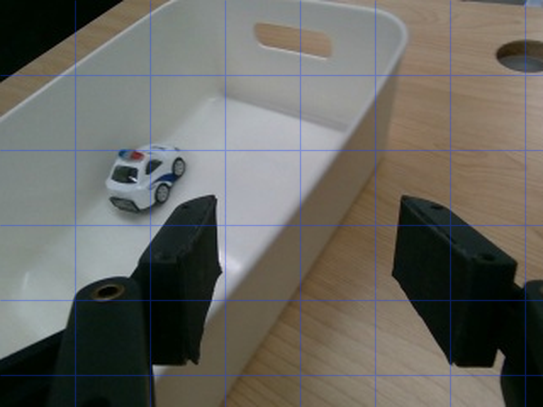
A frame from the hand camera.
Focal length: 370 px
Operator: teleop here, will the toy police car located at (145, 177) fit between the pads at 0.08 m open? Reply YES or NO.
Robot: YES
